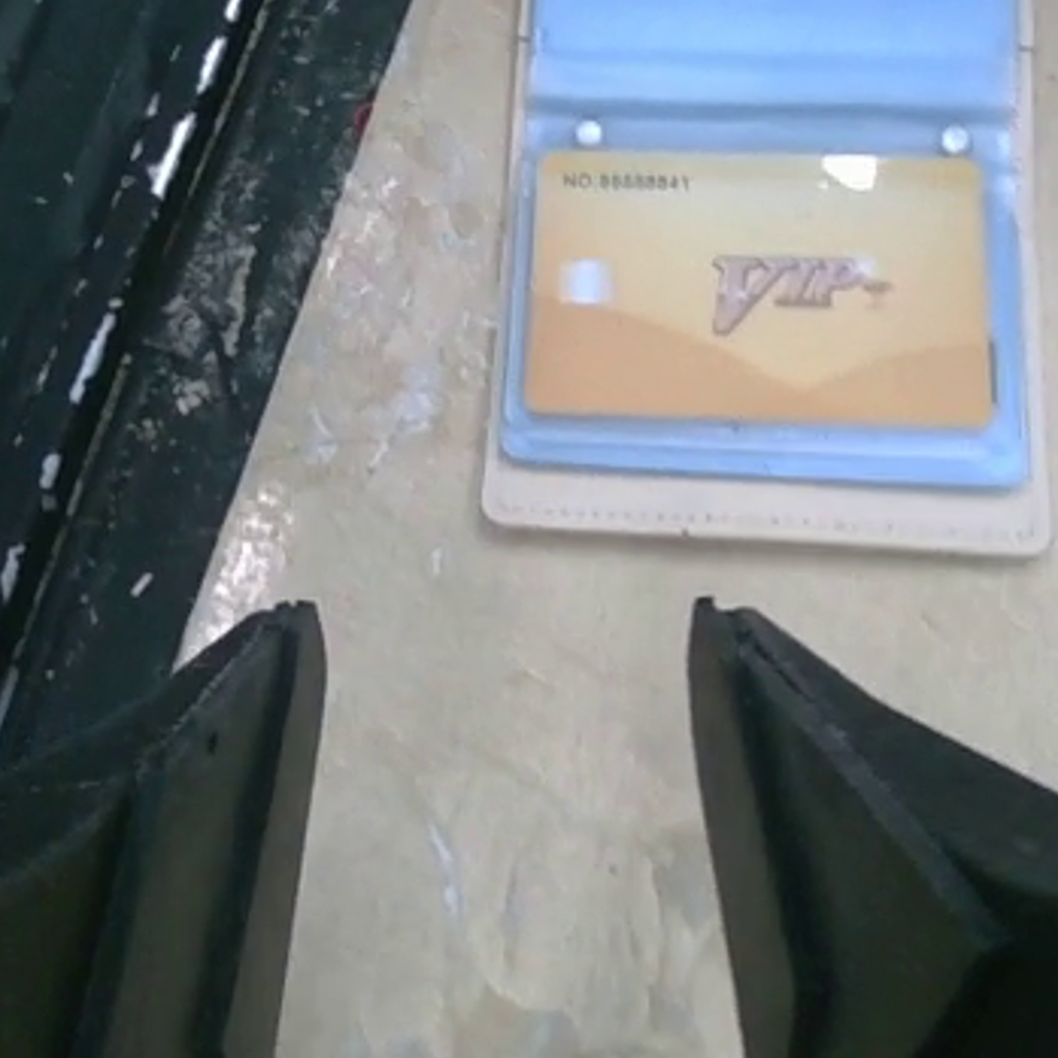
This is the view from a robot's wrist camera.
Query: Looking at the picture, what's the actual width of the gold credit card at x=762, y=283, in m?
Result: 0.05 m.
